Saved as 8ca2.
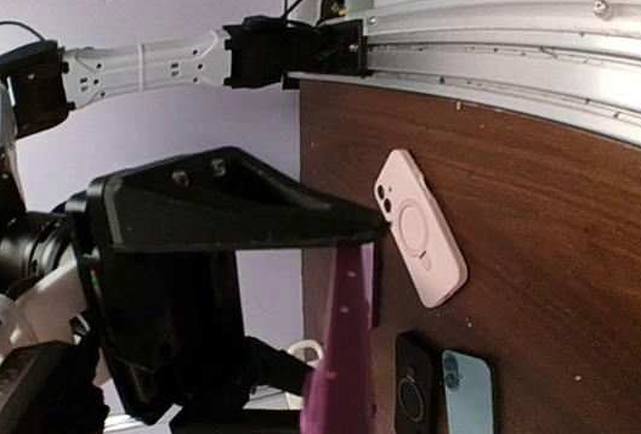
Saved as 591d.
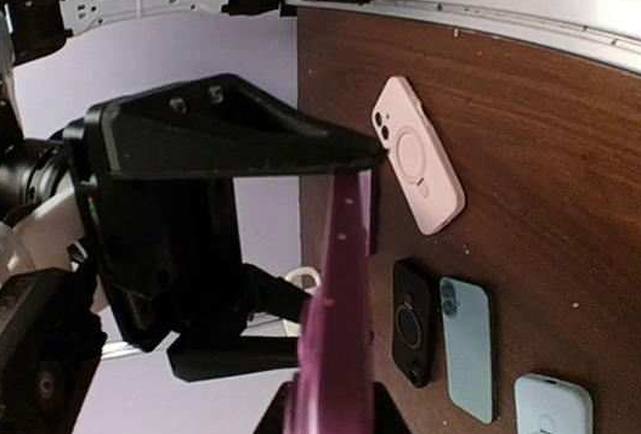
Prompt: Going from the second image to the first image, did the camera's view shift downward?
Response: no

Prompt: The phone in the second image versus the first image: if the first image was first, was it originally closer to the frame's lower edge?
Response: yes

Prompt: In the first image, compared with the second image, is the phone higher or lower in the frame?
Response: lower

